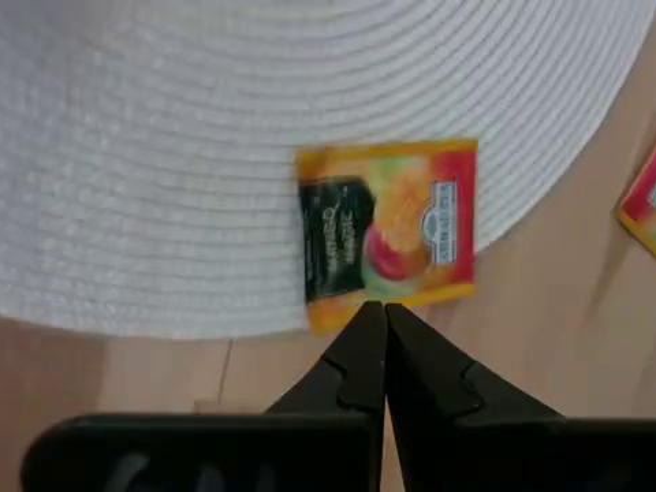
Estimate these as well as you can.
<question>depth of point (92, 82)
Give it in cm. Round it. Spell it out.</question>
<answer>Thirteen centimetres</answer>
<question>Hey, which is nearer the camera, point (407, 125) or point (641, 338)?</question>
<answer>Point (407, 125)</answer>
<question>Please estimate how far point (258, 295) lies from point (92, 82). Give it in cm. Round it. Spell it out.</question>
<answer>Eight centimetres</answer>
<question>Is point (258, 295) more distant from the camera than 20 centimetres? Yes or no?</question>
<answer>No</answer>
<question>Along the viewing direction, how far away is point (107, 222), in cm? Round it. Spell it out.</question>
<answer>Fourteen centimetres</answer>
